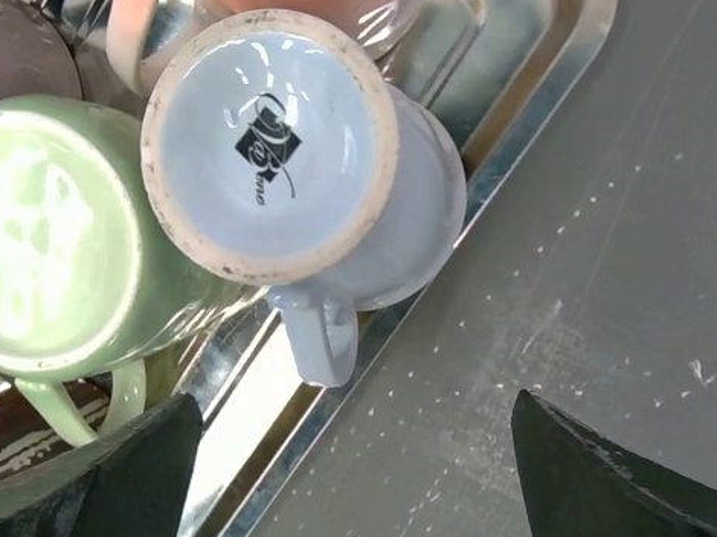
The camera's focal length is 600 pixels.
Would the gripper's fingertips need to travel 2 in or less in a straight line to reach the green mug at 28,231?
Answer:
no
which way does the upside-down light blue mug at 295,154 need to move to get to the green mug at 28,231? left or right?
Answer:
left
